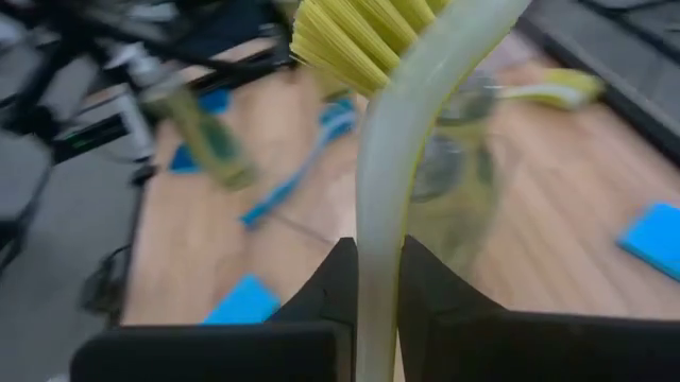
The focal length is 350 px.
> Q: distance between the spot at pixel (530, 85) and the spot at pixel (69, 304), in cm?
216.2
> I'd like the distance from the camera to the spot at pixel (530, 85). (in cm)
50.2
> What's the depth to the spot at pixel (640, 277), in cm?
32.7
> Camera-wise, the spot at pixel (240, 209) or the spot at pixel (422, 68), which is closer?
spot at pixel (422, 68)
